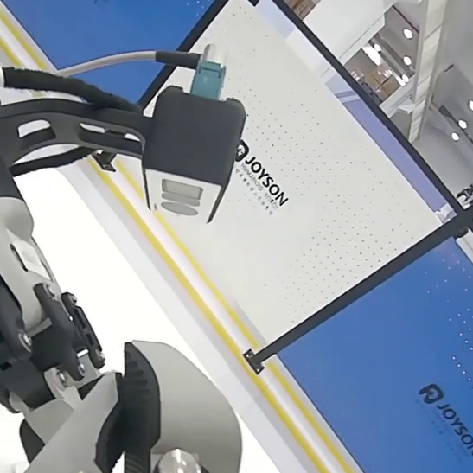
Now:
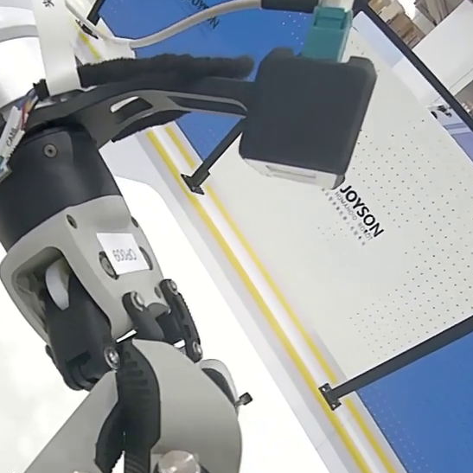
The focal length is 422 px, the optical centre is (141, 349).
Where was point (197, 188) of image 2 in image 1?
[108, 165]
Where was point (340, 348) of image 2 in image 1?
[258, 314]
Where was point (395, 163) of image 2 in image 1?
[295, 134]
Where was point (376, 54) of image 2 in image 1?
[269, 26]
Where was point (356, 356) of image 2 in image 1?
[274, 321]
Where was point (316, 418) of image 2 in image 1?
[243, 384]
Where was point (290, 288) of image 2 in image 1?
[208, 261]
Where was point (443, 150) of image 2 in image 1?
[336, 119]
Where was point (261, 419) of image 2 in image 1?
hidden
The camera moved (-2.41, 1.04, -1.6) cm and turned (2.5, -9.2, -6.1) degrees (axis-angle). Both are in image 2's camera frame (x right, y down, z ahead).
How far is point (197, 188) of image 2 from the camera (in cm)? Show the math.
Match in image 1: (108, 165)
Lens distortion: small
Without the rotation = (108, 165) rotated by (-2.5, 9.2, 6.1) degrees = (194, 187)
Parallax in x = 194 - 197 = -3 px, too small to triangulate
Depth: about 207.1 cm
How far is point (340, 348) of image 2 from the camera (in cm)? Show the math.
Match in image 1: (258, 314)
Lens distortion: small
Without the rotation = (258, 314) rotated by (-2.5, 9.2, 6.1) degrees = (337, 348)
Parallax in x = 337 - 340 = -3 px, too small to triangulate
Depth: about 191.9 cm
